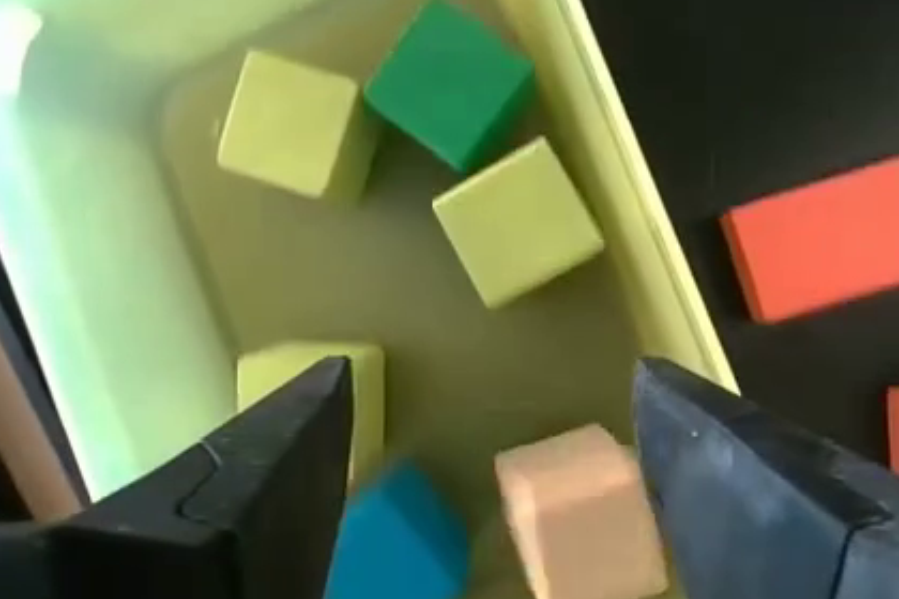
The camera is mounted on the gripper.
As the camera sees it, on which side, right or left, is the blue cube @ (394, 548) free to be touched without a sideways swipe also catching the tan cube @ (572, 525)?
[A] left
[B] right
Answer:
[A]
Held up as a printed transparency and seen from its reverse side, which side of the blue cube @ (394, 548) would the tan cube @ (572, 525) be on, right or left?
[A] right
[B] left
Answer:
[B]
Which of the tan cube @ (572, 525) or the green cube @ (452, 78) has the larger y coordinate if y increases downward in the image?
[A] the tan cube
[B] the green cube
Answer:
[A]
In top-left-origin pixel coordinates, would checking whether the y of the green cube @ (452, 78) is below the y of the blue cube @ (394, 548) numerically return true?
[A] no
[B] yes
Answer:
[B]
